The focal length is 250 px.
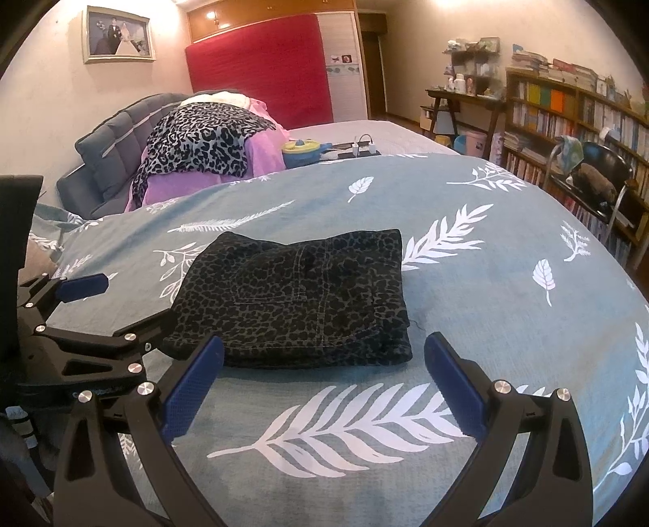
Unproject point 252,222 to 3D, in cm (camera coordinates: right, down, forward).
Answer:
(-13.6, -8.6, 48.3)

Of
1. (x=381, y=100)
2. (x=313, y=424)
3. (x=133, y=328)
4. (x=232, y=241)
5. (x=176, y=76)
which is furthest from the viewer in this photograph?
(x=381, y=100)

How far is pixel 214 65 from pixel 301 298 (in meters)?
3.59

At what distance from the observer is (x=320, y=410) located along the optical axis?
0.20m

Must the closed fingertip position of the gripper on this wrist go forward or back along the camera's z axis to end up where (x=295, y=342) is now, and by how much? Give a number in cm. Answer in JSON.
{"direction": "forward", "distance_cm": 9.0}

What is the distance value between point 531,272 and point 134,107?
2104 mm

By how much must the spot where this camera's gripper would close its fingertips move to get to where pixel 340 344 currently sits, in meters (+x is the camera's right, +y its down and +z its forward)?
(0.016, 0.031, 0.080)

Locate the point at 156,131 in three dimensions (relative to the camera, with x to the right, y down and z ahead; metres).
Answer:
(-0.963, -0.790, 1.084)

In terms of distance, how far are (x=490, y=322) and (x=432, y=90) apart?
3.28 meters

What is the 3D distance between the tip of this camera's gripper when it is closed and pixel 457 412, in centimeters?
7.9

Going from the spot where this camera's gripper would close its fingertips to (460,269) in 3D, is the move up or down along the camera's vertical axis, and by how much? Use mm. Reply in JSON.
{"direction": "up", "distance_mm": 32}

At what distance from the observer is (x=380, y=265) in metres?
0.27

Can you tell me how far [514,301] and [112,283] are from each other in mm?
709

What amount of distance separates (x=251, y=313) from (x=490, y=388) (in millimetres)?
251

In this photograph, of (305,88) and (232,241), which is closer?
(232,241)

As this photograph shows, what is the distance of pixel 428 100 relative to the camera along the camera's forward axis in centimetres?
302.8

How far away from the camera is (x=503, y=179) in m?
0.48

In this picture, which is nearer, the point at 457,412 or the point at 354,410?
the point at 457,412

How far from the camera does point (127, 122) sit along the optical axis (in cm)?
102.2

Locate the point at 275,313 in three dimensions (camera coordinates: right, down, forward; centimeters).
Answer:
(-4.9, 5.3, 26.9)

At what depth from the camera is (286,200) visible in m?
0.53

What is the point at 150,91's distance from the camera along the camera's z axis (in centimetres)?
153.0

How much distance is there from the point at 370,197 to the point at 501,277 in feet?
0.97

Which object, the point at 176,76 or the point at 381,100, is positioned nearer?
the point at 176,76

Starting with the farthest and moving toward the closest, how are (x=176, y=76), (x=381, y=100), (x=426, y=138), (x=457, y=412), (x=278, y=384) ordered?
1. (x=381, y=100)
2. (x=176, y=76)
3. (x=426, y=138)
4. (x=278, y=384)
5. (x=457, y=412)

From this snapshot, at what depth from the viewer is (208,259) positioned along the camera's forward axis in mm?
329

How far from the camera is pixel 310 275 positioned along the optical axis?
0.29 meters
